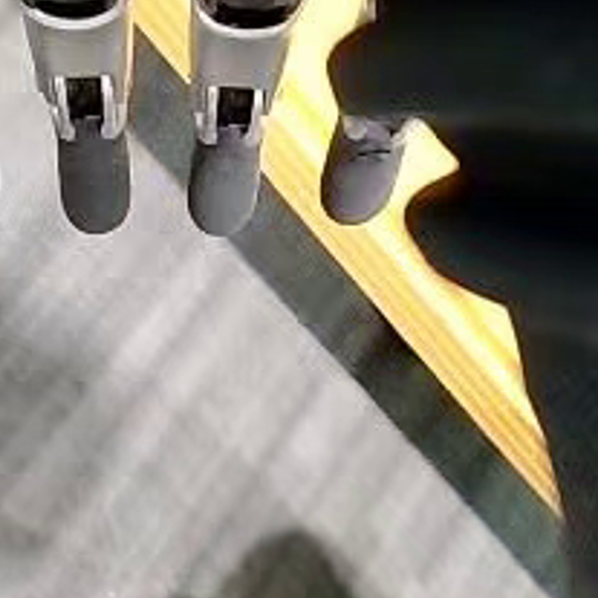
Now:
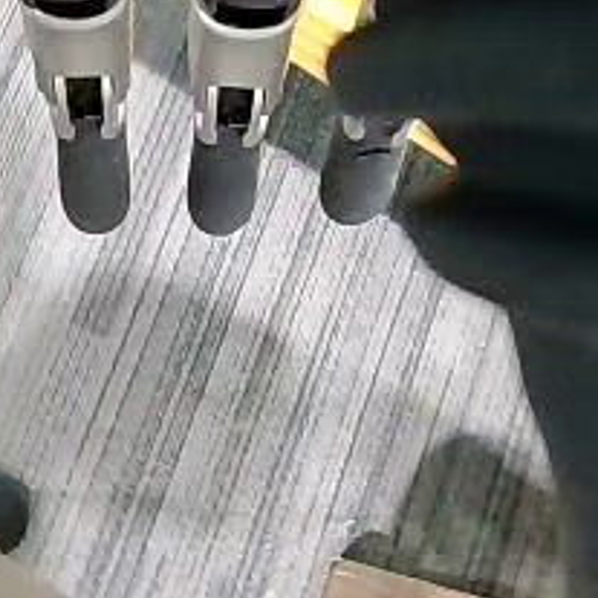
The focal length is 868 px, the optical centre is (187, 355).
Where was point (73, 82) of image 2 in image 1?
on the gripper
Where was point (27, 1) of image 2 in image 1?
on the gripper
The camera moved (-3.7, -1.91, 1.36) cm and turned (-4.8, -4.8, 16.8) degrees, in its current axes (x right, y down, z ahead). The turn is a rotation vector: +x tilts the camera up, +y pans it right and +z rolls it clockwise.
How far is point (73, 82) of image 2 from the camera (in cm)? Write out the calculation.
Match in image 1: it moves with the camera, so can't triangulate
Estimated depth ~ 15.9 cm
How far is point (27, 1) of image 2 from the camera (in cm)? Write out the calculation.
Match in image 1: it moves with the camera, so can't triangulate
Estimated depth ~ 13.9 cm
